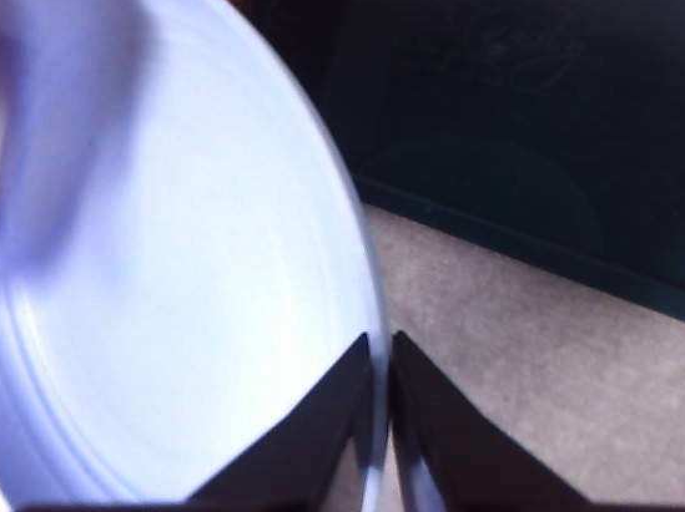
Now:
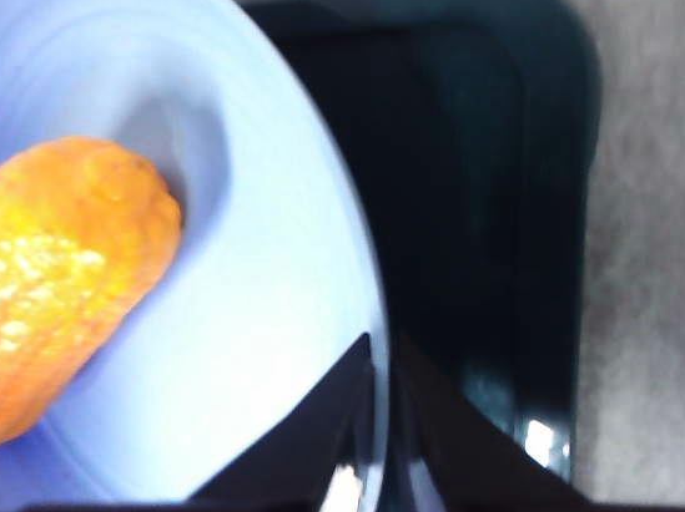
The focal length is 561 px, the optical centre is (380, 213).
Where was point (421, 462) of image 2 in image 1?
on the gripper
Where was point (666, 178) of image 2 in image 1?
out of view
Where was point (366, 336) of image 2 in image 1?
on the gripper
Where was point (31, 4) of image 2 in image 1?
out of view
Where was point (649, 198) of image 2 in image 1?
out of view
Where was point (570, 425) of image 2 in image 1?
out of view
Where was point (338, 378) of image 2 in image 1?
on the gripper
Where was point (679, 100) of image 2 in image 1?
out of view
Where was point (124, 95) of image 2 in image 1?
out of view
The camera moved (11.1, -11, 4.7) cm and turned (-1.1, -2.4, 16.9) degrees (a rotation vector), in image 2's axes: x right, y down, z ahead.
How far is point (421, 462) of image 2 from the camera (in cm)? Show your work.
In image 1: it moves with the camera, so can't triangulate
Depth by eye ≈ 8.2 cm
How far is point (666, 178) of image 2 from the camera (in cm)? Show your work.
In image 1: out of view, so can't triangulate
Depth by eye ≈ 10.9 cm
